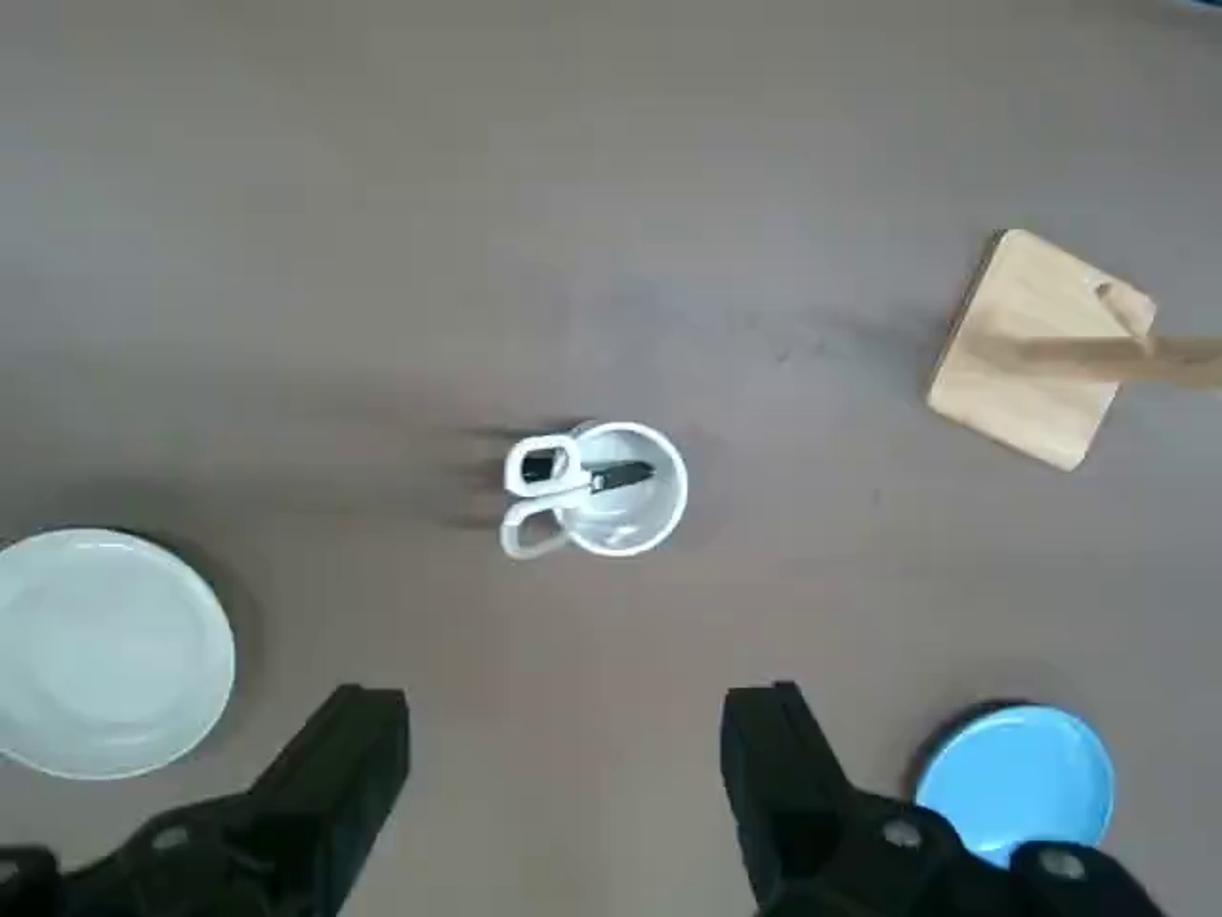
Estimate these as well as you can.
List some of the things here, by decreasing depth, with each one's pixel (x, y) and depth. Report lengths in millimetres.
1. blue plate: [1012, 776]; 682 mm
2. wooden cutting board: [1028, 287]; 607 mm
3. white plate: [117, 658]; 566 mm
4. white mug: [631, 520]; 558 mm

